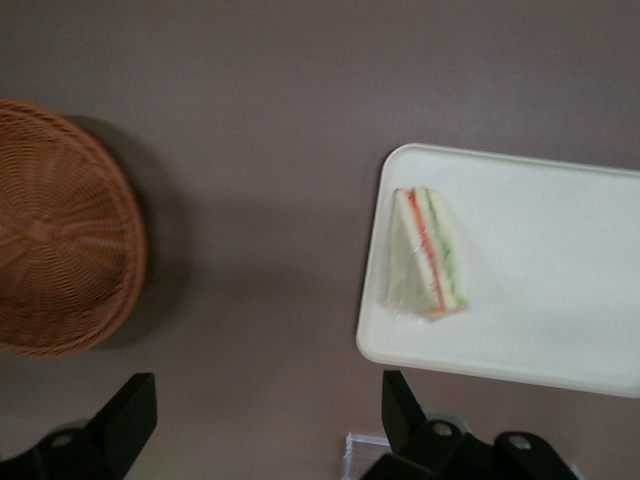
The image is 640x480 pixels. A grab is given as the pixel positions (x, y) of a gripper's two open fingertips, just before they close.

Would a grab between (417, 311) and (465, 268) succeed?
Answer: No

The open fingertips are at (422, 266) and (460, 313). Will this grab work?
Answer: Yes

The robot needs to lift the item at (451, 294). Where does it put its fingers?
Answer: [[408, 274], [475, 307]]

